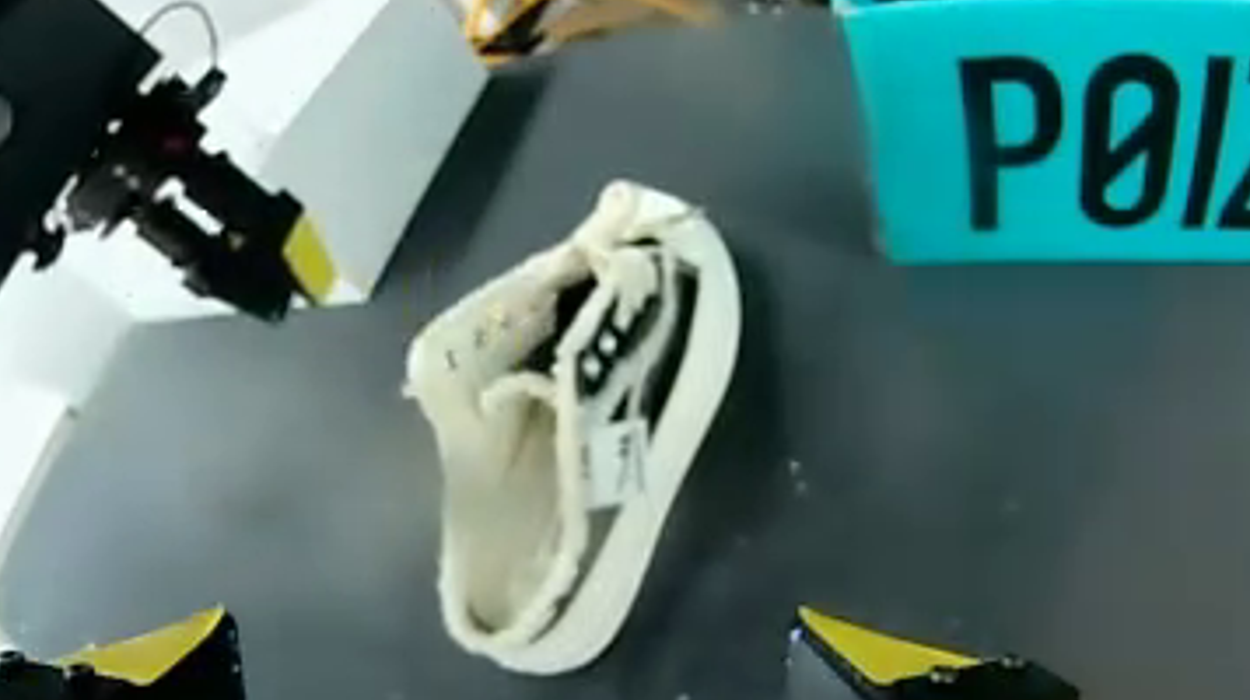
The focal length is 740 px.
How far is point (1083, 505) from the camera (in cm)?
24.0
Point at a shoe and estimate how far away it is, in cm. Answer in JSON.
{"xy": [572, 379], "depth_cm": 28.7}
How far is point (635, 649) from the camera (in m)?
0.309
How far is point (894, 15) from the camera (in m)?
0.241
